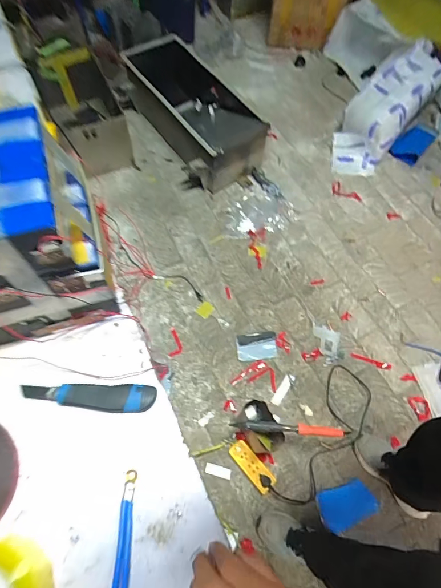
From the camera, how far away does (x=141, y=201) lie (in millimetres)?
1572

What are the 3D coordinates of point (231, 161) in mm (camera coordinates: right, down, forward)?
(47, -596, 1587)

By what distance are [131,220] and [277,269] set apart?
2.274 ft

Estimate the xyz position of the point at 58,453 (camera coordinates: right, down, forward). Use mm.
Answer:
(-226, 222, 458)

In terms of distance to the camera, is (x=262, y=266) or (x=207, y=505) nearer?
(x=207, y=505)

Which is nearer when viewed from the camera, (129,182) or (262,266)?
(262,266)

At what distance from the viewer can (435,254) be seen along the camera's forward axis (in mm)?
1510

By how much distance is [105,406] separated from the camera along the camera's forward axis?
48.1 cm

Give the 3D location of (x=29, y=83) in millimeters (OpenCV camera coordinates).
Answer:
(-457, -502, 830)

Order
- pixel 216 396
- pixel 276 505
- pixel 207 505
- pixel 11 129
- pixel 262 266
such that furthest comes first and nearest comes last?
pixel 262 266, pixel 216 396, pixel 276 505, pixel 207 505, pixel 11 129

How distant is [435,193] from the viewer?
1.647 meters

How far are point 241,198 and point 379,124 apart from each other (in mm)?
730

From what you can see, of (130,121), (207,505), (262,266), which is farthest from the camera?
(130,121)

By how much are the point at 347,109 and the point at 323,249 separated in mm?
785

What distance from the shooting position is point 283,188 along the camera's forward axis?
1.695 metres

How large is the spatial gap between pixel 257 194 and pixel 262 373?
82.9cm

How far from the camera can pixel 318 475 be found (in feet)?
3.696

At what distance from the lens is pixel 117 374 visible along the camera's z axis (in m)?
0.505

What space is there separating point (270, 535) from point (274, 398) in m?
0.418

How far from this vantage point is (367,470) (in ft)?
3.624

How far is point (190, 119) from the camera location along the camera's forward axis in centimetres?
193.9

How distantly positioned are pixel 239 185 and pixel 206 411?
1030 mm
